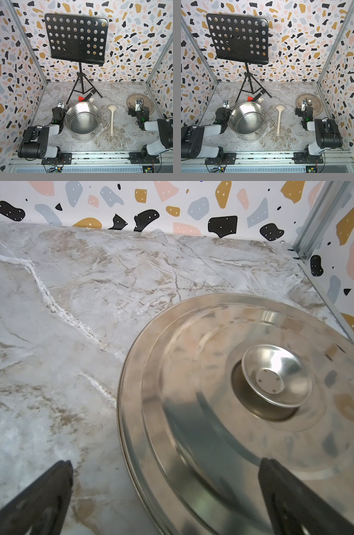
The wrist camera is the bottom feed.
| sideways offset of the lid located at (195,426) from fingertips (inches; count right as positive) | 0.8 |
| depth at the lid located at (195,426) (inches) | 5.9 |
